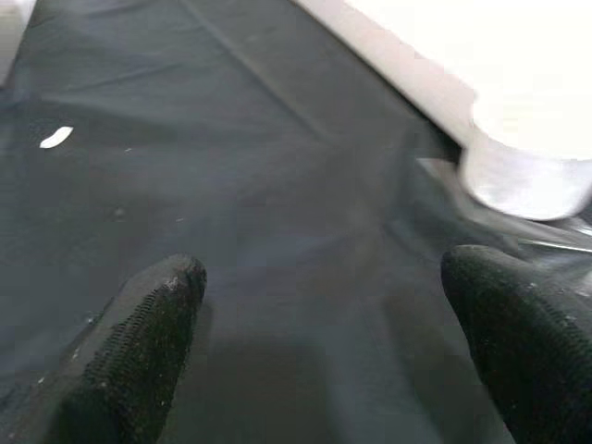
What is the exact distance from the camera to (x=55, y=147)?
0.869ft

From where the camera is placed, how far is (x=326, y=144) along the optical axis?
0.25 meters

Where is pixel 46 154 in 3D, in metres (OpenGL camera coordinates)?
(-0.176, 0.046, -0.259)

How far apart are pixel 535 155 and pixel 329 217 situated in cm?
10.1

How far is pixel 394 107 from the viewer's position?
10.79 inches

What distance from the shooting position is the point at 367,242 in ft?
0.64

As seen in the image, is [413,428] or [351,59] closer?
[413,428]

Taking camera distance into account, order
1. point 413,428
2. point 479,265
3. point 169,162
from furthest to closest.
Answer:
point 169,162, point 413,428, point 479,265

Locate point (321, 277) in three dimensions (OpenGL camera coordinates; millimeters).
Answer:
(10, -27, -183)

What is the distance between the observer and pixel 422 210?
0.667ft

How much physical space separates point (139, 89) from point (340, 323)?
0.28 metres

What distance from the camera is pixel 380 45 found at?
1.004ft

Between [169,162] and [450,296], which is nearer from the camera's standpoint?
[450,296]

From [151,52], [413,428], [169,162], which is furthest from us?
[151,52]

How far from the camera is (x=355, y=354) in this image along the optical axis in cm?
15.0

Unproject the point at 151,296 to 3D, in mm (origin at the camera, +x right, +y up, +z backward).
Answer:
(-30, -15, -76)

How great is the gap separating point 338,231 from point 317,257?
20 millimetres

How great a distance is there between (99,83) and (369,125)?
0.24m

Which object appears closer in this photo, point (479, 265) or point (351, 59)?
point (479, 265)

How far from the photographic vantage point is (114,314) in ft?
0.23

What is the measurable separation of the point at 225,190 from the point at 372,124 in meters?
0.11

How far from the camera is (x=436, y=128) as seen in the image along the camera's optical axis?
26.0 cm

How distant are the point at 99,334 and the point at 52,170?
228 mm
